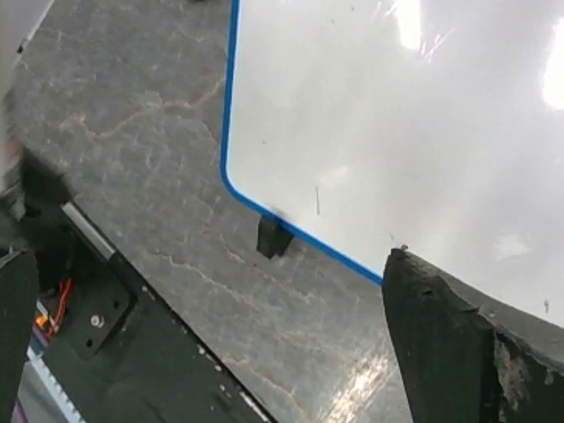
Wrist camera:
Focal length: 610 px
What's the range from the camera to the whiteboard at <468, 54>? 11.4 inches
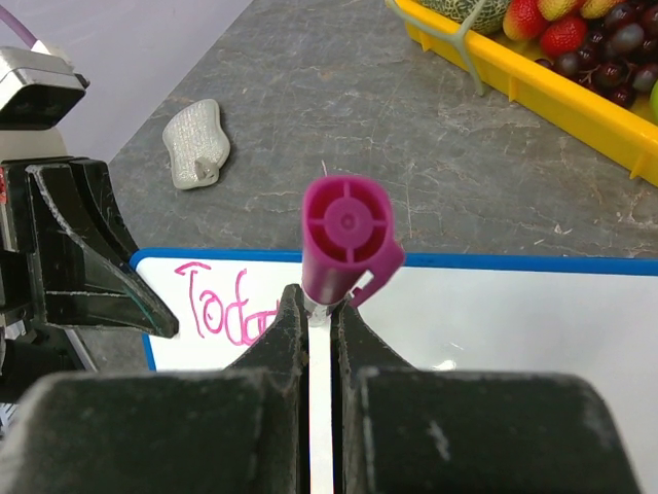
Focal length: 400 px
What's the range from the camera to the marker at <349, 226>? 2.4 inches
